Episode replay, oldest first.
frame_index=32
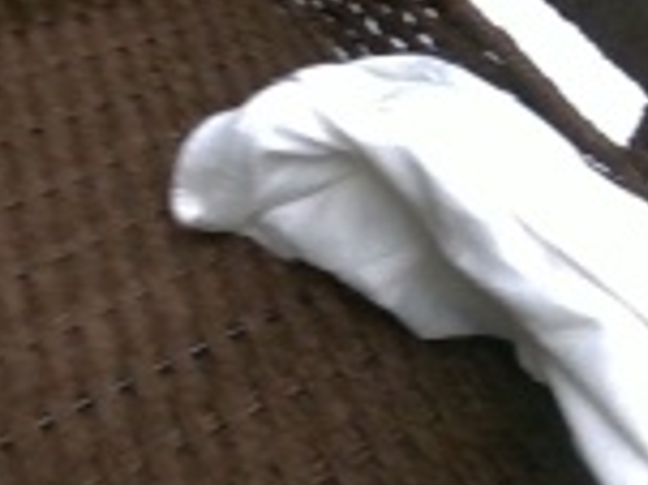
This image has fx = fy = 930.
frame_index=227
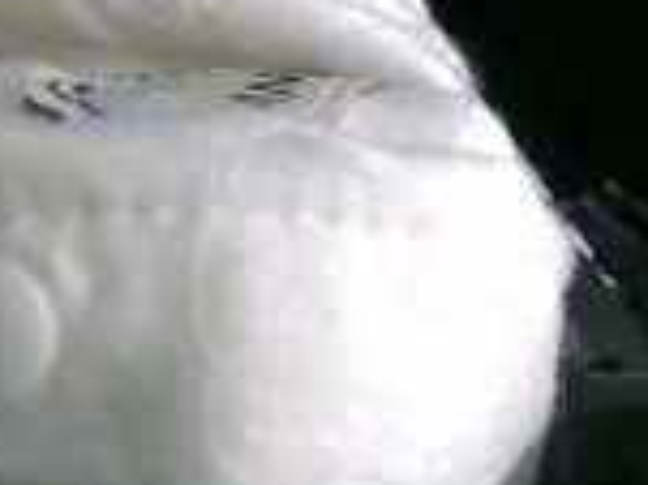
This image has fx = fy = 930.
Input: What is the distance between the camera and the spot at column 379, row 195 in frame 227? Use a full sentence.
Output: The depth of the spot at column 379, row 195 in frame 227 is 7.2 cm.
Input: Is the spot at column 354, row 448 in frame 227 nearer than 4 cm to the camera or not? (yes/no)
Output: No
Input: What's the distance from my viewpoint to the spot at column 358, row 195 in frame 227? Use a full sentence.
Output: Along the camera's viewing axis, the spot at column 358, row 195 in frame 227 is 7.2 cm out.
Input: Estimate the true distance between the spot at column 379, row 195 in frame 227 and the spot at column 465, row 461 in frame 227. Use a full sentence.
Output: distance from the spot at column 379, row 195 in frame 227 to the spot at column 465, row 461 in frame 227 is roughly 2.3 cm
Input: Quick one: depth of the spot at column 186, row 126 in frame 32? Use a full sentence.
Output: The spot at column 186, row 126 in frame 32 is at a depth of 32.4 cm.
